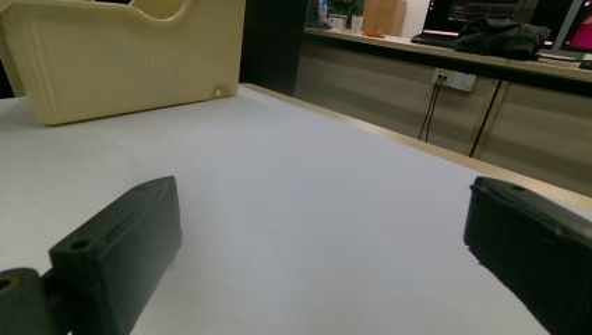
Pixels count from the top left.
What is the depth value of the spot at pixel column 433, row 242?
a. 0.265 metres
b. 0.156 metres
a.
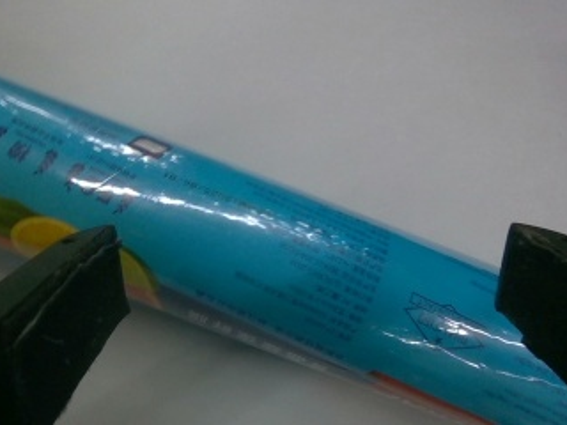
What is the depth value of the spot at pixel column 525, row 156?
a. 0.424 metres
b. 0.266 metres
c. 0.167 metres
b.
